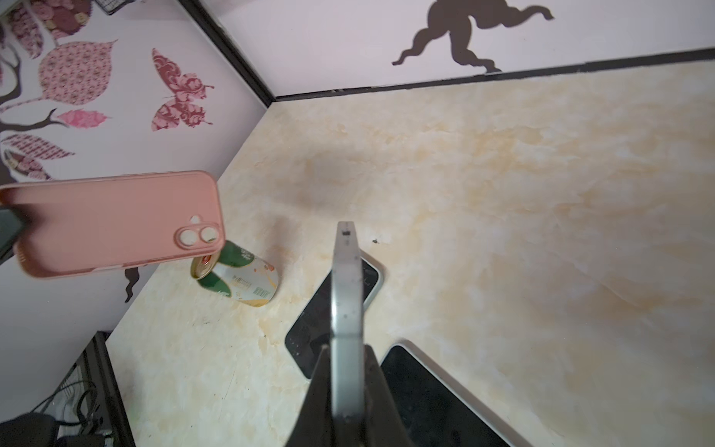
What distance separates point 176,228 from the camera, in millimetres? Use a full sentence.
Seen from the camera, point 176,228 lies at a depth of 229 mm.
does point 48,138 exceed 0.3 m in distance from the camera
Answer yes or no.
yes
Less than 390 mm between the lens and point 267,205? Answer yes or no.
no
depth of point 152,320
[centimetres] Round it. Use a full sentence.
The camera sees point 152,320 at a depth of 53 cm.
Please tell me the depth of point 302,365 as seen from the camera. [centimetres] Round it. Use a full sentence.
Measured from the camera, point 302,365 is 32 cm away.
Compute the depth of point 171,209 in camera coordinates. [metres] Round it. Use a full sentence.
The range from the camera to point 171,209 is 0.22 m.
